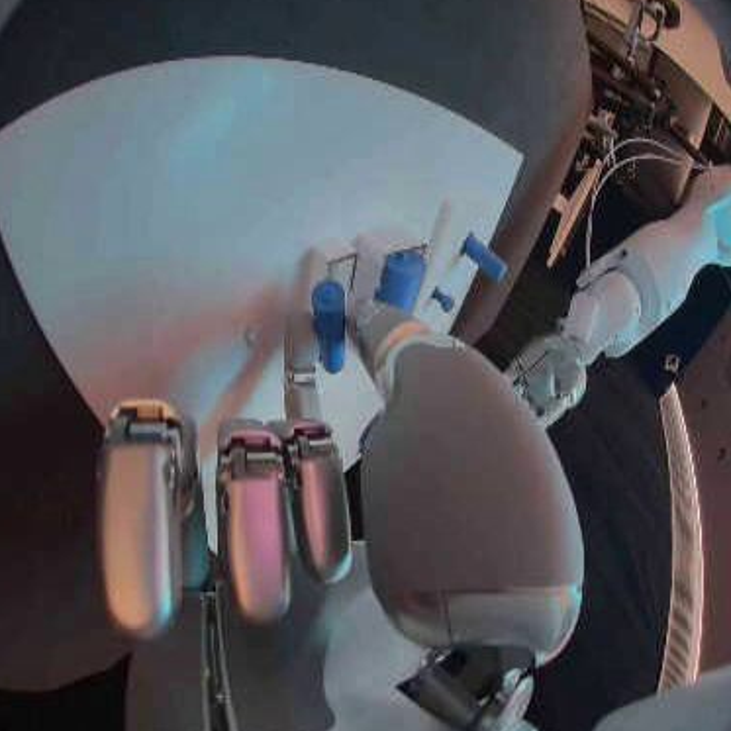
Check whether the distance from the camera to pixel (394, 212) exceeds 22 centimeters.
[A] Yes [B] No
B
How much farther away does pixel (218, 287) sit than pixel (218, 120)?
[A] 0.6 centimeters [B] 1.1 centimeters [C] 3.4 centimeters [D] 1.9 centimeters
C
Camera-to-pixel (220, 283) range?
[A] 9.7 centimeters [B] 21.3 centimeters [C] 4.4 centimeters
A
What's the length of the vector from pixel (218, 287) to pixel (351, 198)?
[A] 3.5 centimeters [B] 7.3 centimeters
B
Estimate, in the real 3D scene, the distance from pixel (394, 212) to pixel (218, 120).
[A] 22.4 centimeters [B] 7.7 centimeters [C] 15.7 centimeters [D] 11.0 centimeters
D
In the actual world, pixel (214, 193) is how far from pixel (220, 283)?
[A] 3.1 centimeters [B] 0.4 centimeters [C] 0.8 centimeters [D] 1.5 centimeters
A
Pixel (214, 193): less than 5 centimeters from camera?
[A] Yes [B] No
B
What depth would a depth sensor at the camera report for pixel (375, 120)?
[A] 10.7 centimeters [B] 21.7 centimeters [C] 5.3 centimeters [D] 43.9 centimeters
A
